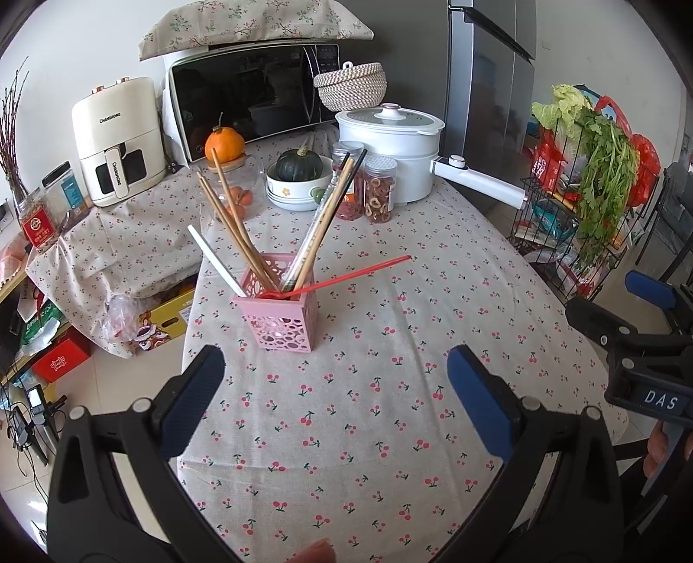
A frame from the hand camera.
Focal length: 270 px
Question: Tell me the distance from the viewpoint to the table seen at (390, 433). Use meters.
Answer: ~0.240 meters

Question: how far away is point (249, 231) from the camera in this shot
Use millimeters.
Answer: ~503 millimeters

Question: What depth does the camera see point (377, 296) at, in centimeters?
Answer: ~38.3 centimeters

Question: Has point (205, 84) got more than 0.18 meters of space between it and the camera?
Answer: Yep

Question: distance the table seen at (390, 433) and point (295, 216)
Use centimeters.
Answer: ~43.3 centimeters

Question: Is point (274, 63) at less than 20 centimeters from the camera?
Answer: Nope

